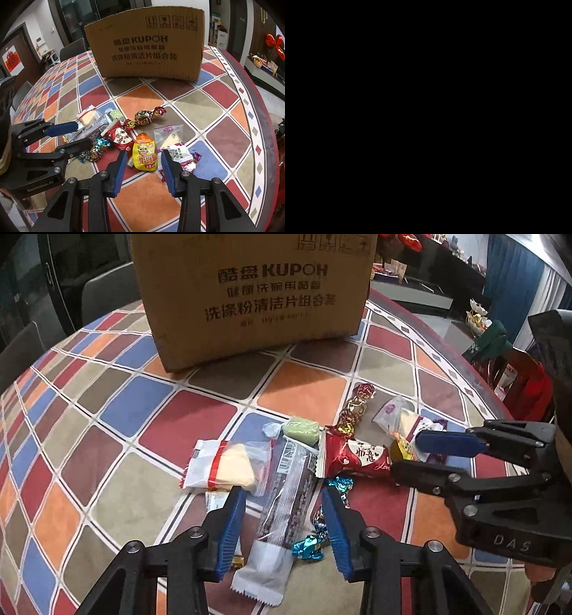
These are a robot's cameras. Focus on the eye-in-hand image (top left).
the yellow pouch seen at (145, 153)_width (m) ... 0.027
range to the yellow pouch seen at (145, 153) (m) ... 0.122
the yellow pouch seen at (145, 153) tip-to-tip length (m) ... 0.047
